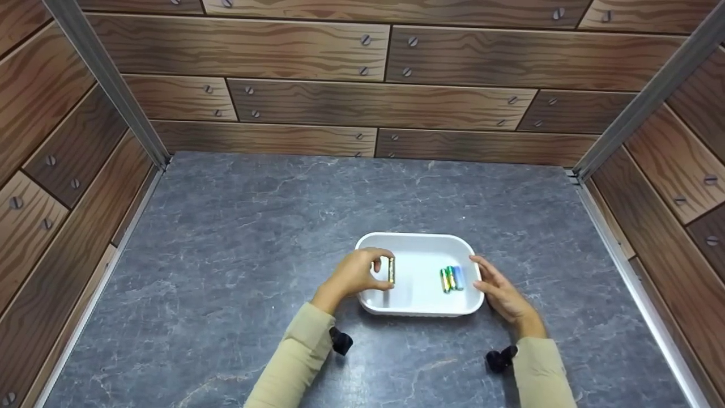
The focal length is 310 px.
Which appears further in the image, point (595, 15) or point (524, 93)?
point (524, 93)

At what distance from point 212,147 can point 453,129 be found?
649 mm

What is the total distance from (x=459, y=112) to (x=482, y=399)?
1.966 ft

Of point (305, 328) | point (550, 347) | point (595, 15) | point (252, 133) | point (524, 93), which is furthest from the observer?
point (252, 133)

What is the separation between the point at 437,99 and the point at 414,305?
46.6 centimetres

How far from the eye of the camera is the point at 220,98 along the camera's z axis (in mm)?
727

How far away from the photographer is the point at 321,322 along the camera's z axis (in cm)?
45.6

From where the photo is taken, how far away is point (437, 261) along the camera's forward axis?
665mm

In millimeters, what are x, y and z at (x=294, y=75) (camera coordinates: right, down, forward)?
(-125, -267, 676)

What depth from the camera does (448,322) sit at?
23.98 inches

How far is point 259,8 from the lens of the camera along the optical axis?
22.40 inches

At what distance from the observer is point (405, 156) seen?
862mm

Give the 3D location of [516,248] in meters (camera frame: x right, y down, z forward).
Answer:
(0.382, 0.119, 0.712)

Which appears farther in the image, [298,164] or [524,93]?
[298,164]

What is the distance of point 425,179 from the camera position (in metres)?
0.827

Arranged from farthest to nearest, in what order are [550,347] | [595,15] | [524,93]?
[524,93] > [595,15] > [550,347]

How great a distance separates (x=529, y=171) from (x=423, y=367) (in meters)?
0.610

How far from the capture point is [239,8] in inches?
22.43

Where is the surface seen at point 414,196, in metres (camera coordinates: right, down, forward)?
(0.162, -0.002, 0.788)

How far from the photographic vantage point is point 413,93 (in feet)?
2.327

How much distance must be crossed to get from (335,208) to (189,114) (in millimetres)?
433

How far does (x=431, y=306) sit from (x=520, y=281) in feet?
0.720

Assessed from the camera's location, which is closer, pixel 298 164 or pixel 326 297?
pixel 326 297
